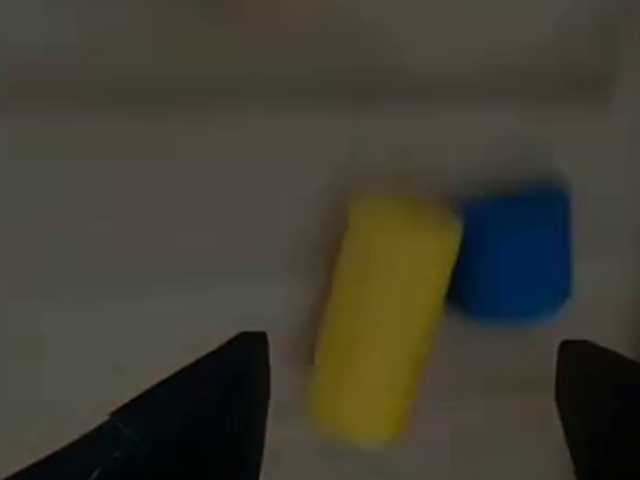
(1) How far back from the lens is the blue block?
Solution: 19.0 cm
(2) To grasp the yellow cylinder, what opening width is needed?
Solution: 2.9 cm
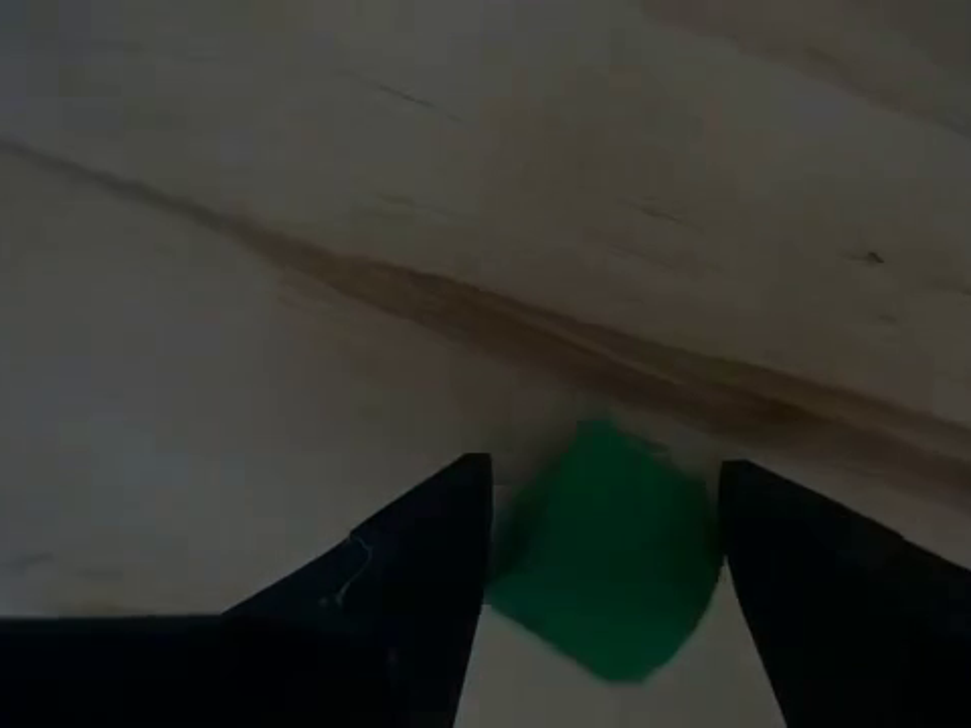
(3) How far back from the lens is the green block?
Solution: 10.3 cm
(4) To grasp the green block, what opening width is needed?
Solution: 3.5 cm
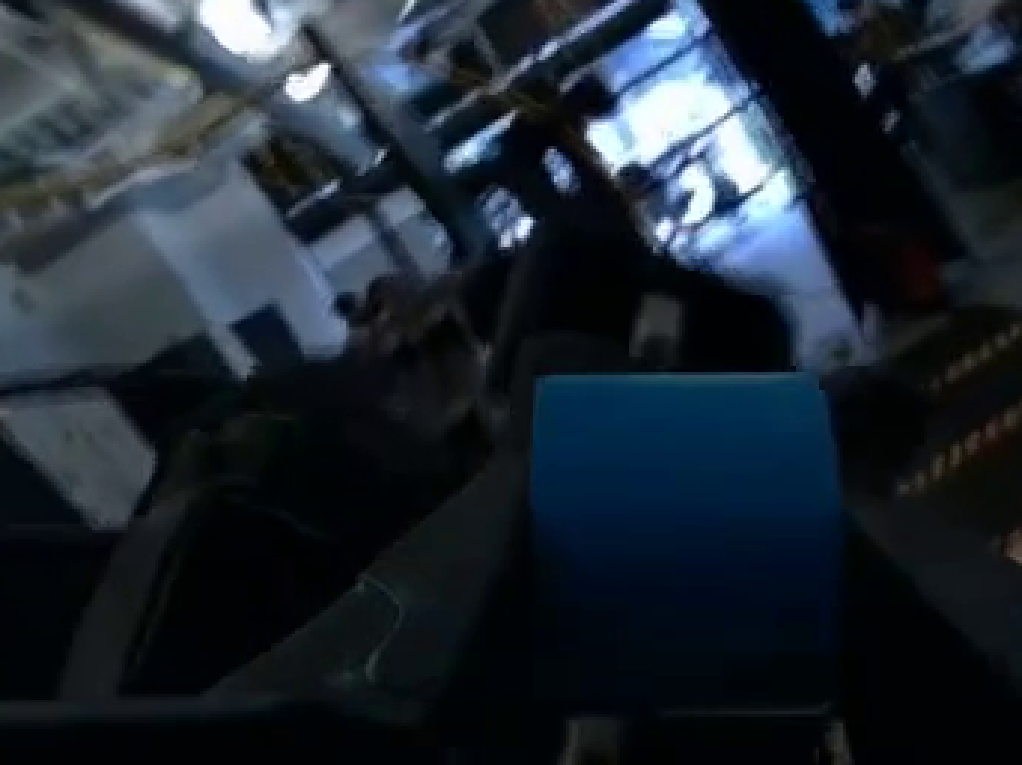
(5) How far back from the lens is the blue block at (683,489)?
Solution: 9.2 cm
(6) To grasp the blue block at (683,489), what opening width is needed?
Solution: 2.9 cm
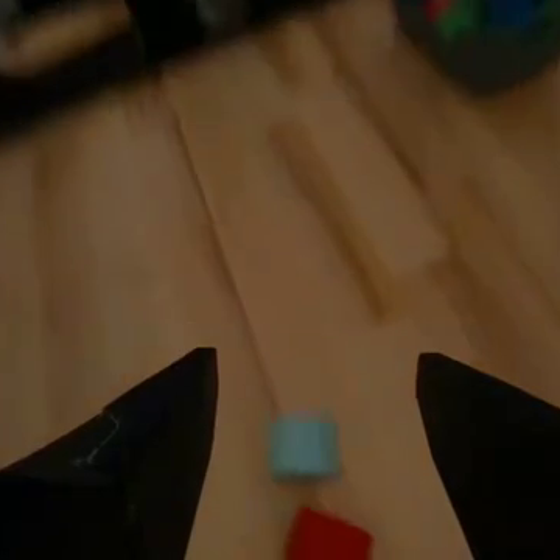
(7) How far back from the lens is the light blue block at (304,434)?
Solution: 26.1 cm
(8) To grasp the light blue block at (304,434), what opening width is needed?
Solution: 3.4 cm
